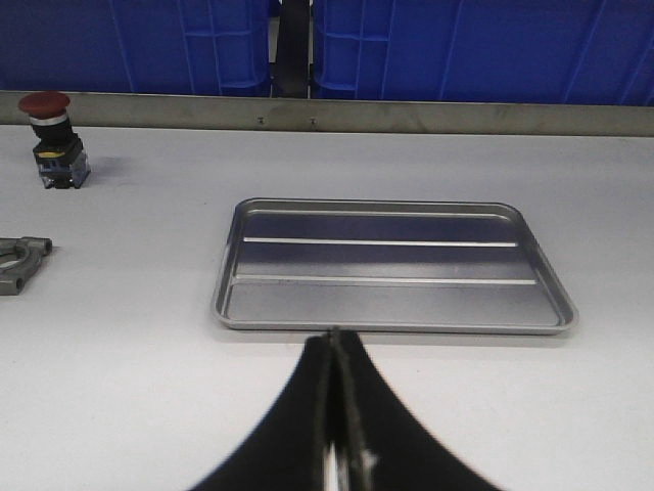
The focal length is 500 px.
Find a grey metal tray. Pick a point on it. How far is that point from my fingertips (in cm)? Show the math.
Where the fingertips would meet: at (336, 372), depth ≈ 11.7 cm
Grey metal tray: at (312, 265), depth ≈ 37.1 cm
Forward = object depth − fingertip depth = 37.1 − 11.7 = 25.4 cm
Right of the fingertips ≈ -1.2 cm
Down from the fingertips ≈ -0.9 cm
Distance = √(forward² + right² + down²) = √(25.4² + (-1.2)² + (-0.9)²) = 25.4 cm
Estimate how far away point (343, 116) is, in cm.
56.0
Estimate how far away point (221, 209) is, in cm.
43.4
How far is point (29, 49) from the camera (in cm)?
51.6
